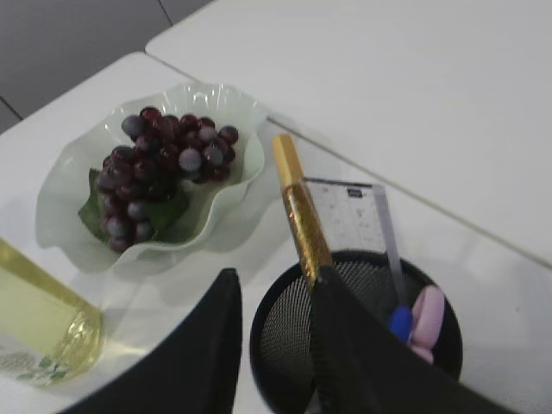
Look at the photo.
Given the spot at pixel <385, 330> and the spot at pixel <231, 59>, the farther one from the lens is the spot at pixel <231, 59>.
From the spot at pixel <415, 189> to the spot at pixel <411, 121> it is 0.082 m.
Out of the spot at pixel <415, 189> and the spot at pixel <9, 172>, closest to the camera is the spot at pixel <415, 189>.
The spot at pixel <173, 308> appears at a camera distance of 0.326 m.
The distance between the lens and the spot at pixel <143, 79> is 0.603 m.
